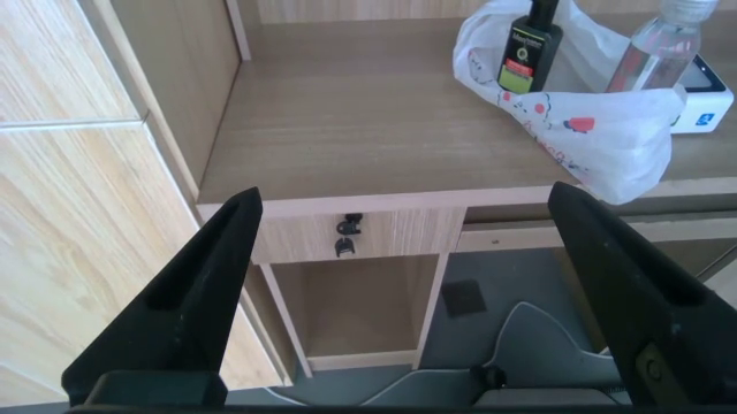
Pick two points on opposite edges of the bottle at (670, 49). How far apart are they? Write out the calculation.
True size ≈ 5.6 cm
Opposite edges: (636, 33), (691, 60)
Size in pixels = sqrt((691 - 636)^2 + (60 - 33)^2) = 61 px
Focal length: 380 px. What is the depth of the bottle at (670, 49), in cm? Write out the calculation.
Depth = focal length * true size / size in pixels = 380 * 5.6 / 61 = 34.9 cm
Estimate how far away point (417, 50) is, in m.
0.66
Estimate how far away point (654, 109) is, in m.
0.36
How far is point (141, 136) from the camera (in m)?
0.35
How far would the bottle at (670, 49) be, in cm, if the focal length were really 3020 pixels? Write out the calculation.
Depth = focal length * true size / size in pixels = 3020 * 5.6 / 61 = 277.2 cm
